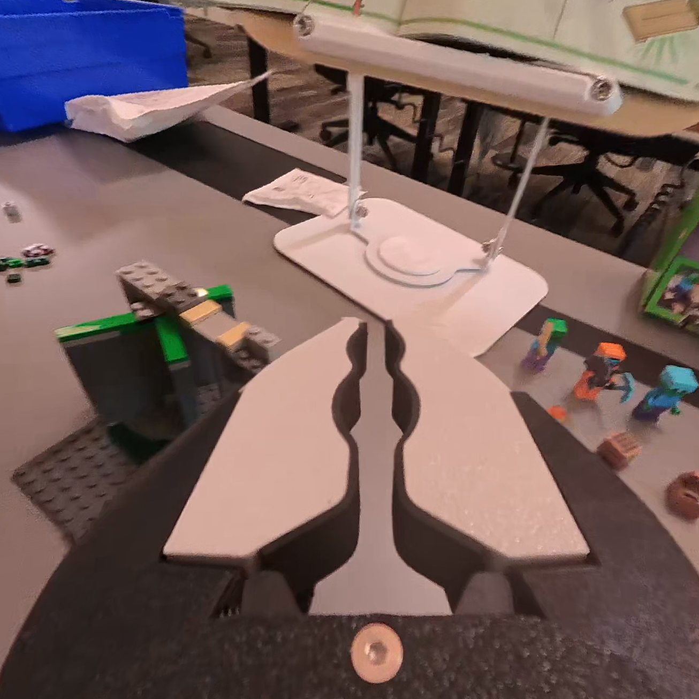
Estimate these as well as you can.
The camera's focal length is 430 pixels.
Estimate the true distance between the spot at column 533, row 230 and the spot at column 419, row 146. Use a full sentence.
In the real scene, the spot at column 533, row 230 and the spot at column 419, row 146 are separated by 1713 mm, point to point.
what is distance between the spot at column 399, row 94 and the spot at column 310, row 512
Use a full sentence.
The distance from the spot at column 399, row 94 to the spot at column 310, row 512 is 2400 mm.
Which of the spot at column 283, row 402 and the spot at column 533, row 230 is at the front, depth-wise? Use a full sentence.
Comparing the spot at column 283, row 402 and the spot at column 533, row 230, the smaller distance from the camera belongs to the spot at column 283, row 402.
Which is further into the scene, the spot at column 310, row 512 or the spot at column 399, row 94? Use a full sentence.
Of the spot at column 310, row 512 and the spot at column 399, row 94, the more remote from the camera is the spot at column 399, row 94.
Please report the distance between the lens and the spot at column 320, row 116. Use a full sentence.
Measured from the camera, the spot at column 320, row 116 is 2923 mm away.
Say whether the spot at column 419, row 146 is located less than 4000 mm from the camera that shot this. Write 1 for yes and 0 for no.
1
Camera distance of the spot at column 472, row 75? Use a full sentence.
From the viewpoint of this photo, the spot at column 472, row 75 is 258 mm away.
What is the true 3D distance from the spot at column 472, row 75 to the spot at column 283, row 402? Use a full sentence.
The distance of the spot at column 472, row 75 from the spot at column 283, row 402 is about 260 mm.
